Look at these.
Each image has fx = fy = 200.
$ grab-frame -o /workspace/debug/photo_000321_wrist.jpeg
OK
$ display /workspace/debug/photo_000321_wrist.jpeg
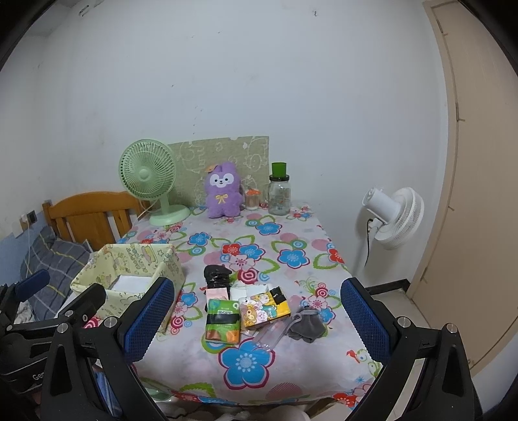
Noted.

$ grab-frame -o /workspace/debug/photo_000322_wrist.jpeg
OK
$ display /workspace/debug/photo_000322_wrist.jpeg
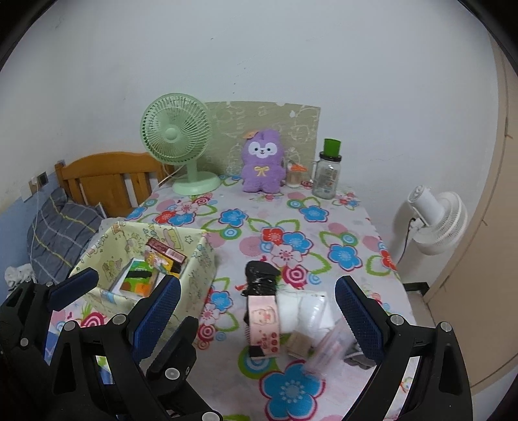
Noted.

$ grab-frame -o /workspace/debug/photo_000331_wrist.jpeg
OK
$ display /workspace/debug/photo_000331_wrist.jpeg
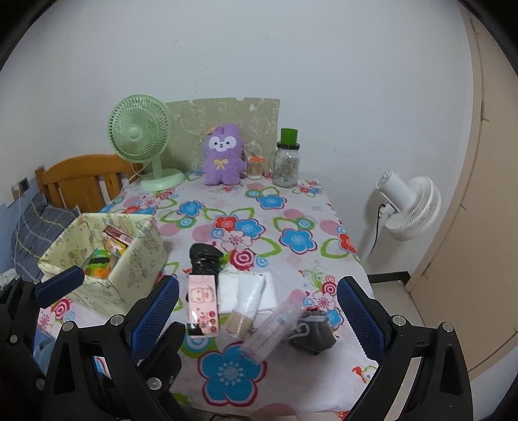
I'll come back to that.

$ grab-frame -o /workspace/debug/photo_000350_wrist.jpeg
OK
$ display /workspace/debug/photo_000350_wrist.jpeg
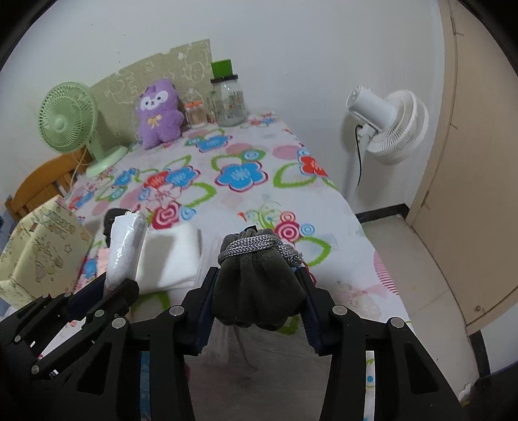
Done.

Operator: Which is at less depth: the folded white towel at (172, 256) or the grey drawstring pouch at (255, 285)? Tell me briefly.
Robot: The grey drawstring pouch, I think.
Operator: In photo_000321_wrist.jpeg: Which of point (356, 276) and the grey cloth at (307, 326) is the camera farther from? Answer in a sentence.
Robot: I'd go with point (356, 276).
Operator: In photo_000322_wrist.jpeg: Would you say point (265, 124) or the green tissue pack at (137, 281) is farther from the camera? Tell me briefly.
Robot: Probably point (265, 124).
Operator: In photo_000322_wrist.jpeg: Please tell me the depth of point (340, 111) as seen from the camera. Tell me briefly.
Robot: Roughly 57.7 centimetres.
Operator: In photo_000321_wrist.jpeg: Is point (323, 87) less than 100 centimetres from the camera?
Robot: yes
